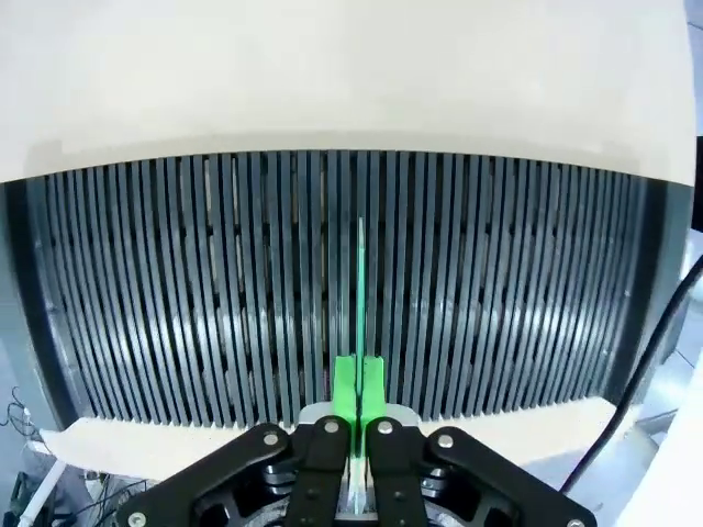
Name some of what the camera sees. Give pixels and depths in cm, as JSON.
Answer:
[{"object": "long black rack", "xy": [198, 296], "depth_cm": 21.8}]

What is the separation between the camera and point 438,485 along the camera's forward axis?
0.310ft

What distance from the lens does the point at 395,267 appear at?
22.5cm

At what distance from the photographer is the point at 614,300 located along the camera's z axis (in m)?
0.243

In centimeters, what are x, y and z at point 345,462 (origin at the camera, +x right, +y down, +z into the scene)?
(-0.1, 4.8, 9.1)

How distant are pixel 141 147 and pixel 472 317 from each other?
0.232m

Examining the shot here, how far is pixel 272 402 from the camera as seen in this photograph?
0.244 meters

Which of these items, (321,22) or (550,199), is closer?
(321,22)

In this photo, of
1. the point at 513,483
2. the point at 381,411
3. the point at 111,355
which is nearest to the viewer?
the point at 513,483

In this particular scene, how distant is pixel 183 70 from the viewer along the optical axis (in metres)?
0.198

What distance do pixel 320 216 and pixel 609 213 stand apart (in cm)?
19.3

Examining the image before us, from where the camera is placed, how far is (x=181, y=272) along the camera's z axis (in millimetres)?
213

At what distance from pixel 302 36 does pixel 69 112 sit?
160 mm

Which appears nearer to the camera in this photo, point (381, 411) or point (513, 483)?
point (513, 483)

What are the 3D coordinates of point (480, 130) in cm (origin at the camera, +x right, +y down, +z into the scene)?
(8.0, -8.9, 22.4)

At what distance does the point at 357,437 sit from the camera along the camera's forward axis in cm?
11.6

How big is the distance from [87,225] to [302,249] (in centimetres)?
13.4

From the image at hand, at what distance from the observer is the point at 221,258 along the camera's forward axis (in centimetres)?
21.2
